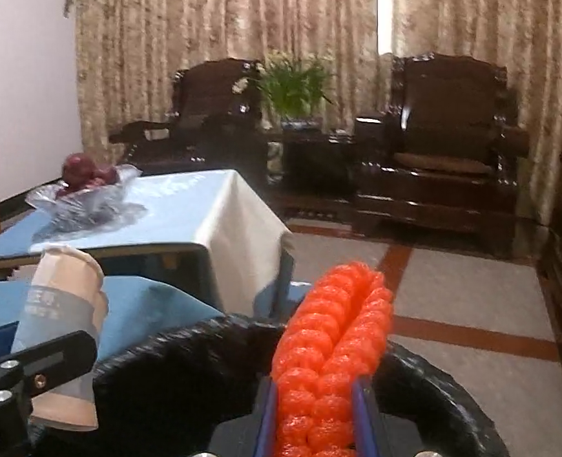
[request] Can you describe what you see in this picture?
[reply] I see a living room with dark wooden chairs, a green plant, patterned curtains and a cloth-covered table, with a black-lined bin and gripper jaws in the foreground.
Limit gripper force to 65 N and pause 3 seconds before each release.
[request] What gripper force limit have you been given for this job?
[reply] My gripper force limit is 65 N.
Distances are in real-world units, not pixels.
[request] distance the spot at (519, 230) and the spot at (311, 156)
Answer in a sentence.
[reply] The distance from the spot at (519, 230) to the spot at (311, 156) is 1.33 m.
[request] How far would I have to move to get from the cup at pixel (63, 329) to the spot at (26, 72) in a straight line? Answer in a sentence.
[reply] Going straight from the cup at pixel (63, 329) to the spot at (26, 72) covers 4.06 m.
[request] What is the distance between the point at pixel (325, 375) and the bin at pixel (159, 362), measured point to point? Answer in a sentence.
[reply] The point at pixel (325, 375) and the bin at pixel (159, 362) are 0.24 m apart.
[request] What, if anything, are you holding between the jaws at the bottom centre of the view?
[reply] I am holding a shiny orange-red object with a bumpy, braided look.
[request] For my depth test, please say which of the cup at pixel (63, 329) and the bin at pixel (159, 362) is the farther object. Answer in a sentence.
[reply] Comparing how far the cup at pixel (63, 329) and the bin at pixel (159, 362) are from the camera, the farther is the bin.
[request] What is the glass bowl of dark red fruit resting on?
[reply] The glass bowl is on the table covered with a light blue and cream cloth.
